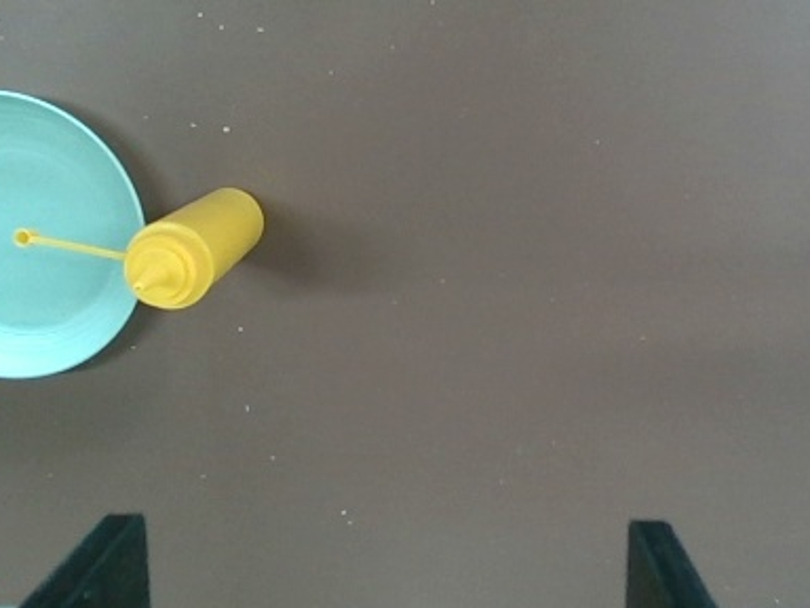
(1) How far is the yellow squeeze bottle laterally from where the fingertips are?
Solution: The side offset from the fingertips to the yellow squeeze bottle works out to 0.122 meters left.
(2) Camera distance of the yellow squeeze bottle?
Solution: The yellow squeeze bottle lies at roughly 0.439 meters from the camera.
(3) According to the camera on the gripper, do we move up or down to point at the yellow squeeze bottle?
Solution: In the camera picture, the jaws need to travel toward the yellow squeeze bottle by going up.
